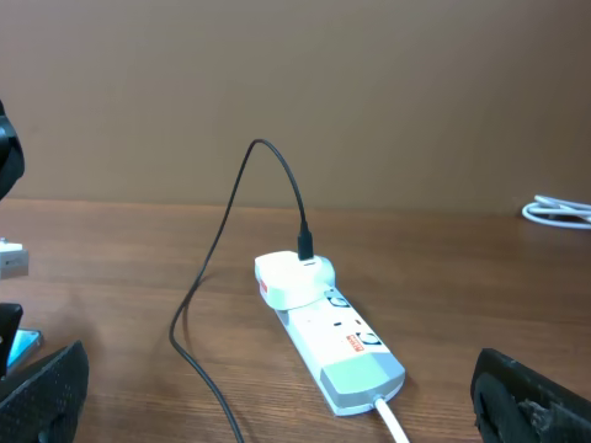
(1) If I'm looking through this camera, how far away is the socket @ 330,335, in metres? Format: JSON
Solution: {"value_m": 0.340}
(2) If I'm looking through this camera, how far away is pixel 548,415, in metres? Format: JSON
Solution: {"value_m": 0.071}
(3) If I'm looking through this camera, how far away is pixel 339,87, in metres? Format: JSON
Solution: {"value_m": 0.567}
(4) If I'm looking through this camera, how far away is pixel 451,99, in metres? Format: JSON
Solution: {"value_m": 0.565}
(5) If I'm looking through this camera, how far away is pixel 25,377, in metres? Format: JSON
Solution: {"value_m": 0.072}
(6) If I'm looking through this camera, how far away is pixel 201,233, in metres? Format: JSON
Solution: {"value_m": 0.560}
